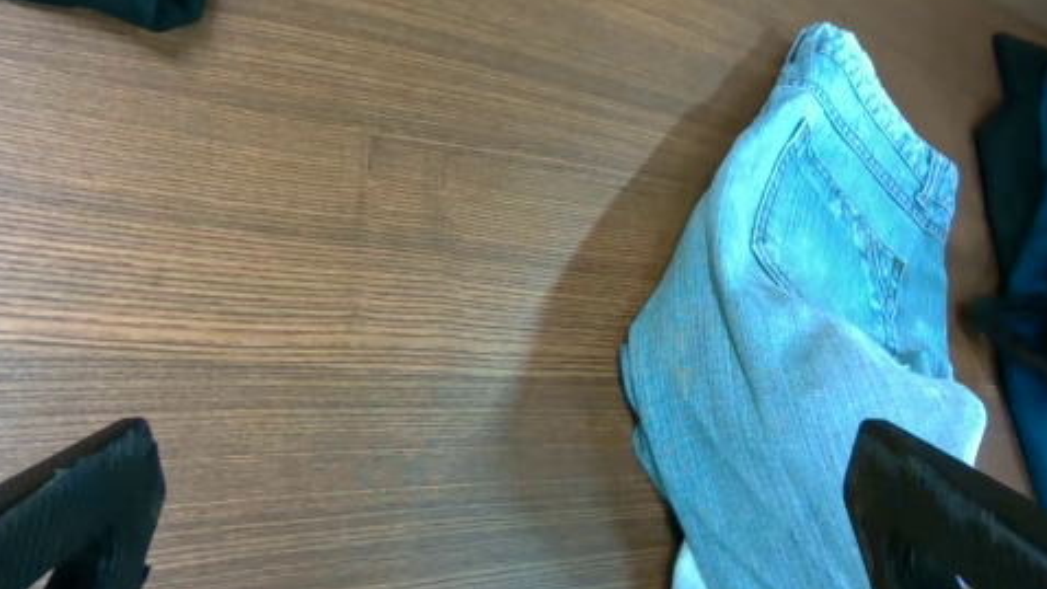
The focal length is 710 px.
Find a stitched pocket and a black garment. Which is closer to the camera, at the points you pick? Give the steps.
Stitched pocket: at (822, 252), depth ≈ 41.1 cm
Black garment: at (1006, 134), depth ≈ 61.8 cm
Comparison: 41.1 < 61.8
Closer to the camera: stitched pocket
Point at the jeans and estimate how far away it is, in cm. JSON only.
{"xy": [783, 347], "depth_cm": 30.4}
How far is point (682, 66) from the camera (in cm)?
43.9
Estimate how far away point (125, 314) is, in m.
0.251
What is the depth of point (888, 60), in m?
0.571
